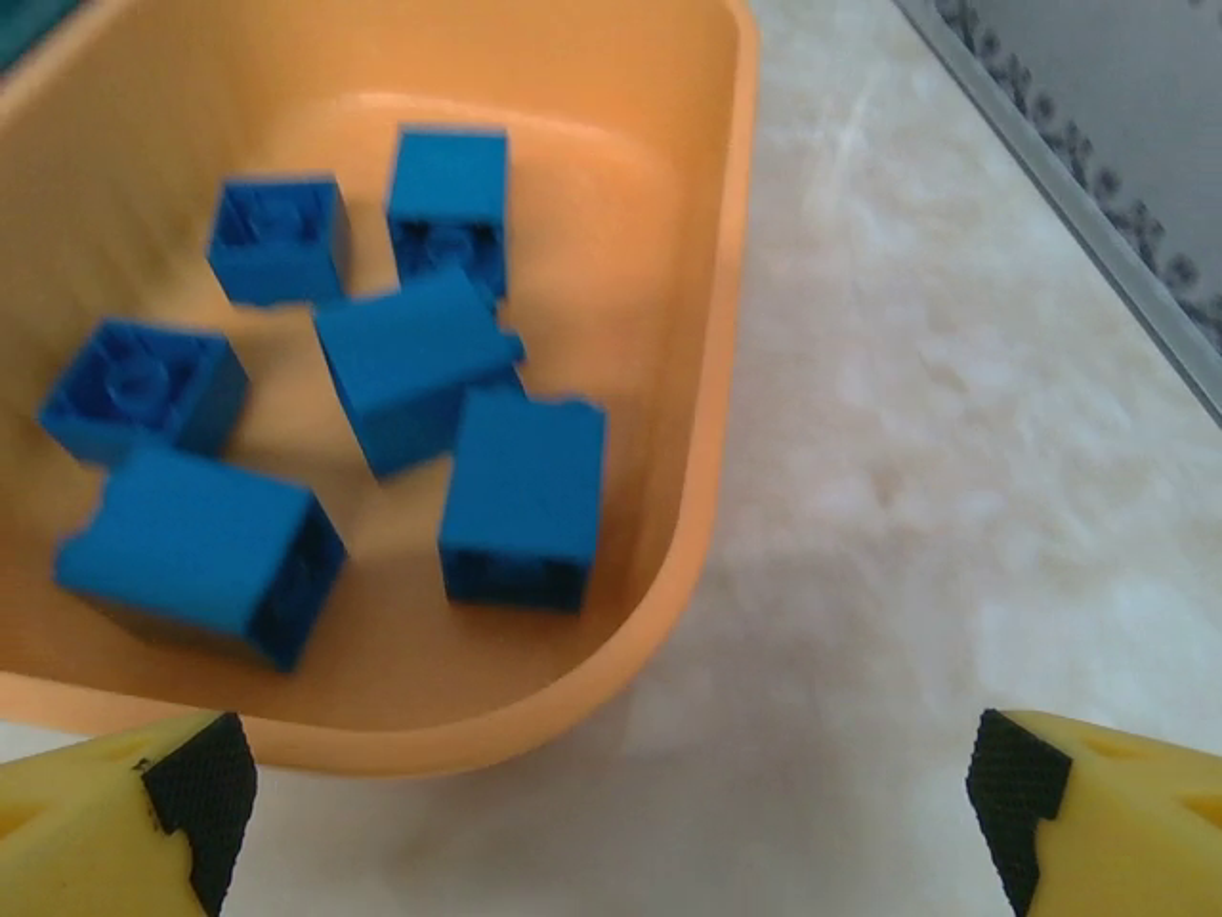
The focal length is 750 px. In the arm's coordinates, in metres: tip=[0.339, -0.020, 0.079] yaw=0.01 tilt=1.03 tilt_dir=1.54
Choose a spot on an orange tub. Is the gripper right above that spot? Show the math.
Orange tub: pixel (707, 383)
Where the gripper would land: (587, 832)
Offset right in the image ≈ 0.017 m
Offset up in the image ≈ 0.063 m
Image right, in the arm's axes = (cos(yaw), sin(yaw)) = (cos(0.01), sin(0.01)) = (1.000, 0.010)
Image up, in the arm's axes = (-sin(yaw), cos(yaw)) = (-0.010, 1.000)
Move = offset right · image right + offset up · image up = 0.017 · (1.000, 0.010) + 0.063 · (-0.010, 1.000) = (0.016, 0.063) m
New position = tip + move = (0.339, -0.020) + (0.016, 0.063) = (0.355, 0.043) m
Distance to move = √(0.016² + 0.063²) = 0.065 m
Lined up (within 0.02 m)? 0.065 ≥ 0.02, so no
